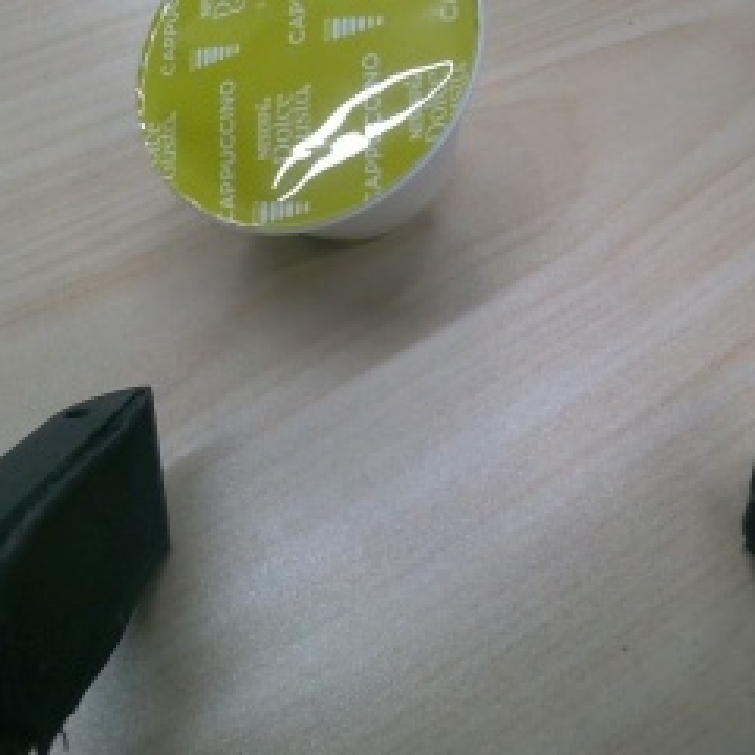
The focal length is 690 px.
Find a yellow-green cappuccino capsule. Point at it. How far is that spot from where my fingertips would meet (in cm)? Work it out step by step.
Where the fingertips would meet: pixel (445, 423), depth: about 11.4 cm
Yellow-green cappuccino capsule: pixel (309, 108), depth: about 9.9 cm
Forward = object depth - fingertip depth = 9.9 - 11.4 = -1.5 cm
Right of the fingertips: about -2.1 cm
Down from the fingertips: about -4.7 cm
Straight-line distance = sqrt(forward^2 + right^2 + down^2) = sqrt((-1.5)^2 + (-2.1)^2 + (-4.7)^2) = 5.4 cm
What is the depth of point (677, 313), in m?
0.123
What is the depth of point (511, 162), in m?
0.140
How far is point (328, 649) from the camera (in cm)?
9.8
